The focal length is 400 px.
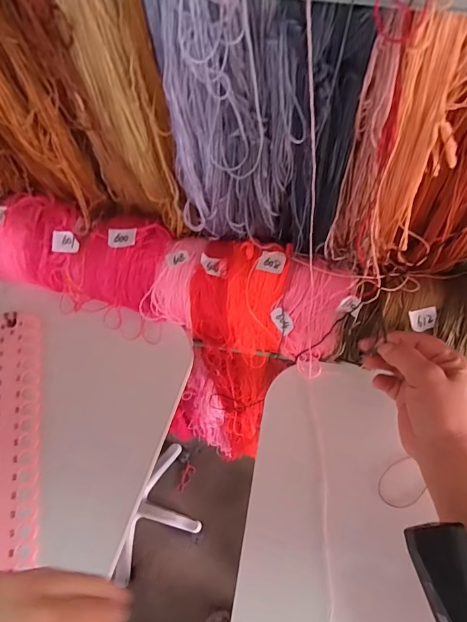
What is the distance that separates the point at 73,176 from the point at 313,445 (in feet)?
1.054

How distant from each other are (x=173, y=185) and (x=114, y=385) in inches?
7.50

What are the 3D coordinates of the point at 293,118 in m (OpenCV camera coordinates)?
(0.040, -0.119, 0.275)

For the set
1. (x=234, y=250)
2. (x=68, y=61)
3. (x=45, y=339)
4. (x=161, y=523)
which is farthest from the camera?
(x=161, y=523)

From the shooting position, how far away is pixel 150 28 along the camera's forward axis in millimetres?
277

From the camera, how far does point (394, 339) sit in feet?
1.038

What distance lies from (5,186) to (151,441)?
286 millimetres

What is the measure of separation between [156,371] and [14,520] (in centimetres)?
17.5

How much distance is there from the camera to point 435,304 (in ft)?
1.100

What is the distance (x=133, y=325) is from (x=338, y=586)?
30.8cm

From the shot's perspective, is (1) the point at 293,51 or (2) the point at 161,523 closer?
(1) the point at 293,51

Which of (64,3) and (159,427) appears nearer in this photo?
(64,3)

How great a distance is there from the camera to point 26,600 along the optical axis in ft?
0.523

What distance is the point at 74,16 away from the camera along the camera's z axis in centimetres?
28.3

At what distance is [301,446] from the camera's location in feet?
1.161

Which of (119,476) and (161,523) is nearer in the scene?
(119,476)

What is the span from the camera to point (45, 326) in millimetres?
437

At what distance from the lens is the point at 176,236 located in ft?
1.340

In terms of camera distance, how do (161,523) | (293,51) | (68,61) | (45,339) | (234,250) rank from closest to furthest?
1. (293,51)
2. (68,61)
3. (234,250)
4. (45,339)
5. (161,523)

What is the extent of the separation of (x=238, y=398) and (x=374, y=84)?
37.3cm

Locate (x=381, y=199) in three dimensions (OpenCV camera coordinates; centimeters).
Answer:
(11.3, -8.1, 31.1)

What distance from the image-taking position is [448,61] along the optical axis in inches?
9.19

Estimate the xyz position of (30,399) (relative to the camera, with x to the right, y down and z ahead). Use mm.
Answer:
(-194, 90, 394)
